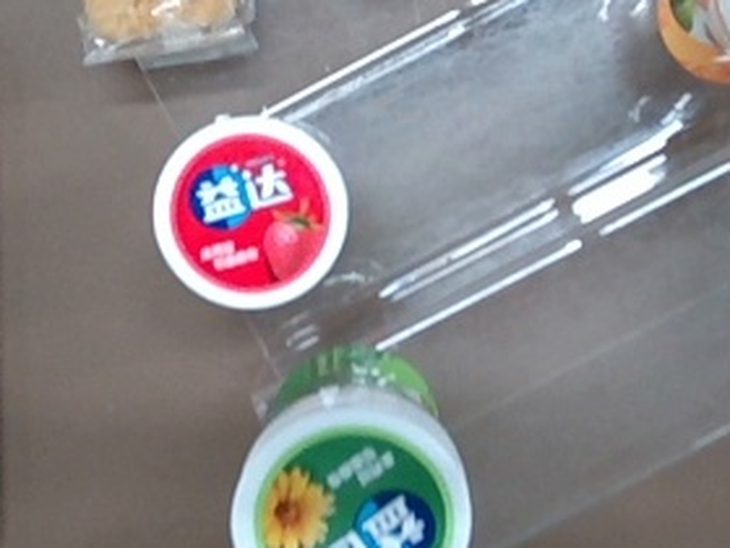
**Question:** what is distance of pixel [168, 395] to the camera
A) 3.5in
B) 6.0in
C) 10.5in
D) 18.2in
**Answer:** D

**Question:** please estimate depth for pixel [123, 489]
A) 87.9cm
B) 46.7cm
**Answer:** B

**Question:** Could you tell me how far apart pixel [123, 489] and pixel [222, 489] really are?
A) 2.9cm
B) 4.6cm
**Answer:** B

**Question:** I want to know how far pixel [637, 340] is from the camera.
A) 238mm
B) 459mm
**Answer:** B

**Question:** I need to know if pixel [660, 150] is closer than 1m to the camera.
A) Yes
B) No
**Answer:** A

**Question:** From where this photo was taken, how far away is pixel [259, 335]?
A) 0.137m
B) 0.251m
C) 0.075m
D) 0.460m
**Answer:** D

